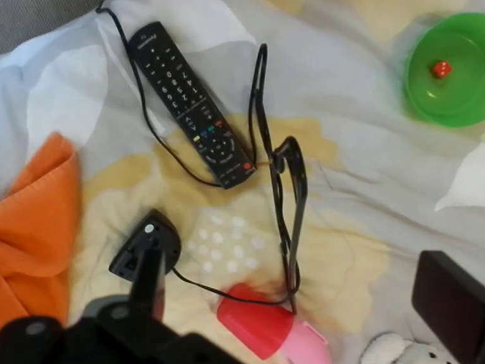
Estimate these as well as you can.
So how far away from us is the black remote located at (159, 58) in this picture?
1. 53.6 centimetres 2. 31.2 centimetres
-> 1
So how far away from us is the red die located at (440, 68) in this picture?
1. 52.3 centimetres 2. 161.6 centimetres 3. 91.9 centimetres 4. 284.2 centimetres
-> 1
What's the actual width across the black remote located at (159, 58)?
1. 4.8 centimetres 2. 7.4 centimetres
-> 1
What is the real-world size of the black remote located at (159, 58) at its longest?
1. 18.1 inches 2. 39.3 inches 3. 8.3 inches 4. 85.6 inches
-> 3
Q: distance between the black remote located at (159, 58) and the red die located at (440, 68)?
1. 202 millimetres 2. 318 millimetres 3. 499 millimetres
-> 2
